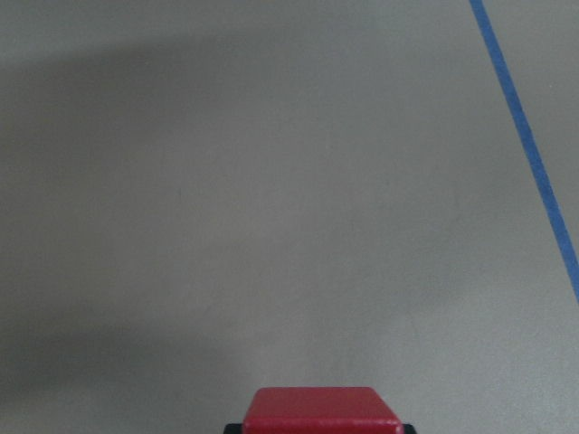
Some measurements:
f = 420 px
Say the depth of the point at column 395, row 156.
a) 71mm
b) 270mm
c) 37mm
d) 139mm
b
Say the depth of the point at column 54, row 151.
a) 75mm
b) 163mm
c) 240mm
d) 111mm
c
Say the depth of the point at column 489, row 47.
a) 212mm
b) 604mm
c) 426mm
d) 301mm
d
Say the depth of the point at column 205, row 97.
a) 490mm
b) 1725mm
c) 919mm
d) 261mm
d
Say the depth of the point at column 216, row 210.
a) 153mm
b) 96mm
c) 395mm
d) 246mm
d
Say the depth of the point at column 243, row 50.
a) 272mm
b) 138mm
a
